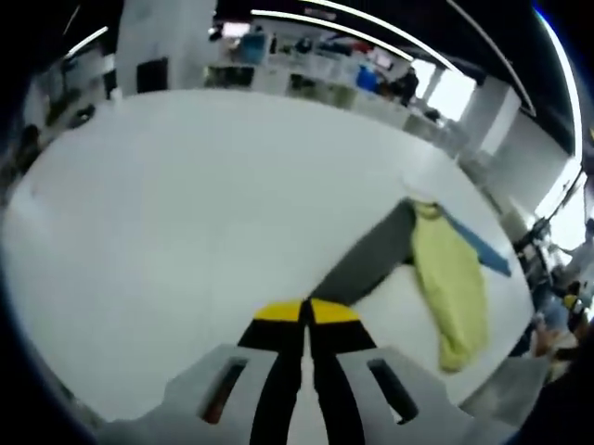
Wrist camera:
Between the spot at pixel (372, 323) and the spot at pixel (276, 187), the object deeper in the scene is the spot at pixel (276, 187).
The straight-line distance between the spot at pixel (266, 289) and the spot at pixel (372, 323) is 160 mm.
In the real scene, the spot at pixel (386, 302) and the spot at pixel (446, 133) are separated by 2801 mm, point to point.
From the viewpoint of this photo, the spot at pixel (266, 289) is 247 mm away.
The range from the camera to the spot at pixel (446, 133) is 1985 mm.
